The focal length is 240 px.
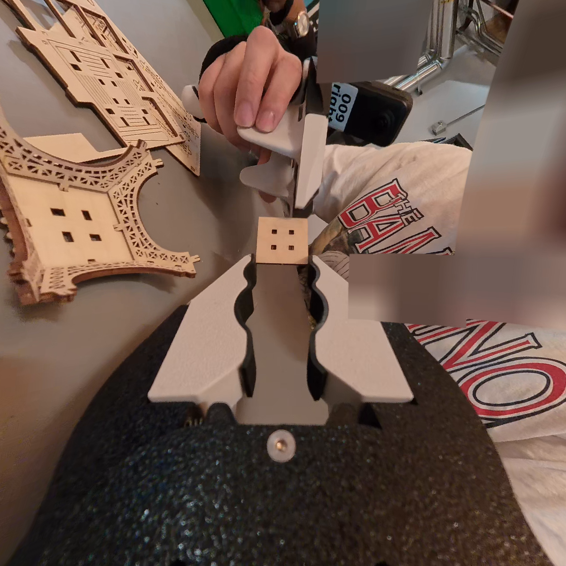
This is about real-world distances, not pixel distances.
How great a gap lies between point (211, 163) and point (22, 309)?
0.708 feet

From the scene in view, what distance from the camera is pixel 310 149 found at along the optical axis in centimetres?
14.9

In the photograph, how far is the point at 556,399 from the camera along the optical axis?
0.678 ft

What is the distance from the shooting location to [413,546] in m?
0.038

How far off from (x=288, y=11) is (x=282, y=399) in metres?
0.785

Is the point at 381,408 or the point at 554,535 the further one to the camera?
the point at 554,535

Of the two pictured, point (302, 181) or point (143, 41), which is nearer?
point (302, 181)

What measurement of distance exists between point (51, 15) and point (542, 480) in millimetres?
493

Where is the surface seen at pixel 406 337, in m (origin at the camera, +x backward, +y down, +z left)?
(-0.082, 0.019, -0.042)

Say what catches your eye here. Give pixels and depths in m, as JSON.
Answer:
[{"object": "small square wooden plate", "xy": [281, 240], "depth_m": 0.148}, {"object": "laser-cut wooden sheet", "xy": [101, 76], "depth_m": 0.151}]

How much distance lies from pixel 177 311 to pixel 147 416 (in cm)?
4.0

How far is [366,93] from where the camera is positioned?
0.213 metres

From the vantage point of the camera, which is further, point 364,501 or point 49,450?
point 49,450

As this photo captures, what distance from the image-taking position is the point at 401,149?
38.1 cm

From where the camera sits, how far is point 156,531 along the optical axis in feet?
0.129

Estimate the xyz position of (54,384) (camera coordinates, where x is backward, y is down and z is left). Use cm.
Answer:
(-8.1, 3.5, 7.8)

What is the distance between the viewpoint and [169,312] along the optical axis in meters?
0.133

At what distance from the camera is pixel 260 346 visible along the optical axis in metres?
0.199
